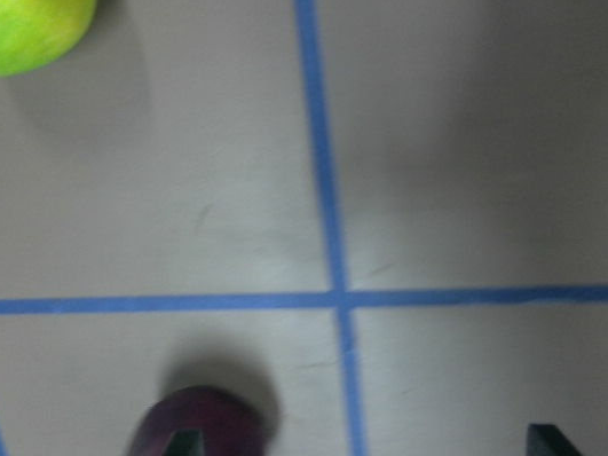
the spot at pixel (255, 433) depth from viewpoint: 28 centimetres
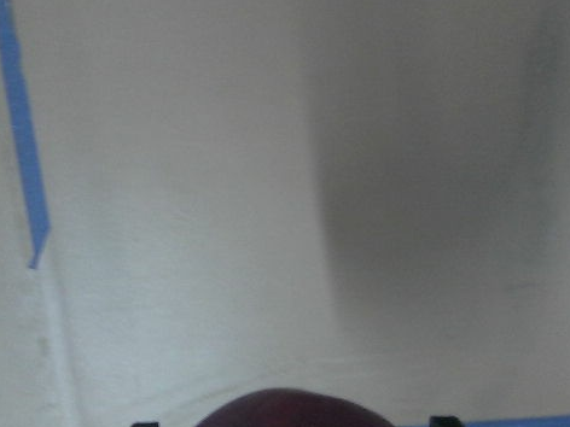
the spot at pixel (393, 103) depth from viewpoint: 24 centimetres
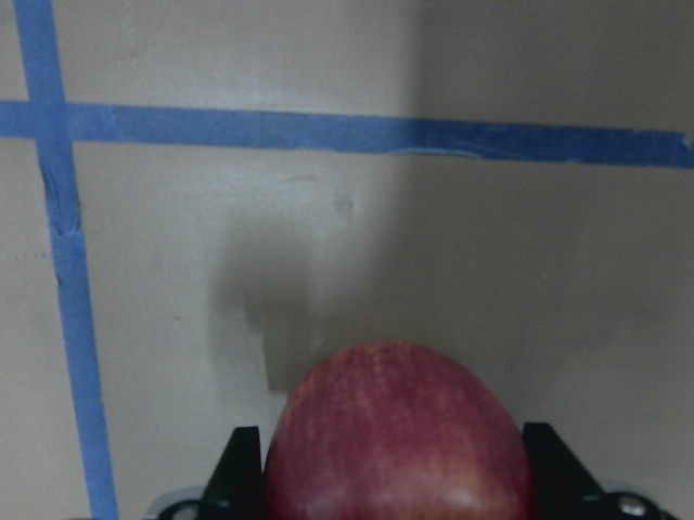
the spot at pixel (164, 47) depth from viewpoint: 13 centimetres
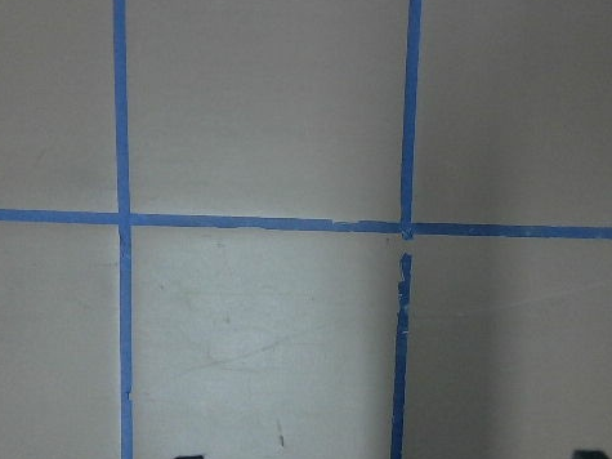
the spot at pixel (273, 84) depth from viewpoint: 50 centimetres
